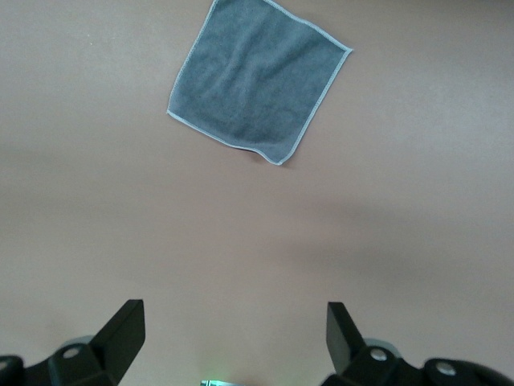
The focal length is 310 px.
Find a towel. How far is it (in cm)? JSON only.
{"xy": [259, 96], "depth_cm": 52.2}
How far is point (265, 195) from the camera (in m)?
0.561
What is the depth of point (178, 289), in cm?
60.4
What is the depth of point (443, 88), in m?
0.517
